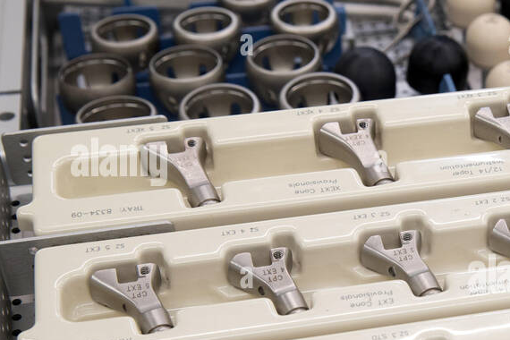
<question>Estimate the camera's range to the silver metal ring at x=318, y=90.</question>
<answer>86.2cm</answer>
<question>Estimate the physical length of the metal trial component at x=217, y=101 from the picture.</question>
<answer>3.9cm</answer>
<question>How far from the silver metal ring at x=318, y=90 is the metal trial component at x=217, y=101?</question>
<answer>4.9cm</answer>
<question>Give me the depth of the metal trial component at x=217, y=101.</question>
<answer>85.5cm</answer>
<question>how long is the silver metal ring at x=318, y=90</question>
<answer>4.0cm</answer>
